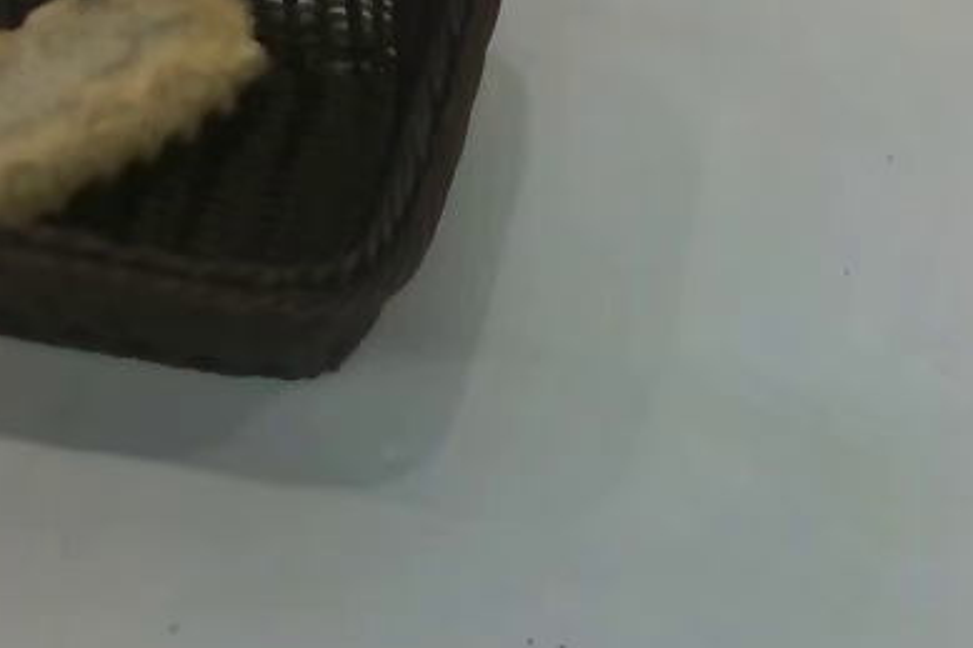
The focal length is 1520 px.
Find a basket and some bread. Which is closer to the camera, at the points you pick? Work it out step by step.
Basket: at (406, 138), depth ≈ 43.8 cm
Bread: at (41, 86), depth ≈ 49.9 cm
Compare the depths: 43.8 < 49.9
Closer to the camera: basket
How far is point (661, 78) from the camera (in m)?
0.581
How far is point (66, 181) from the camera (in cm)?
49.7
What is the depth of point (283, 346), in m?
0.450
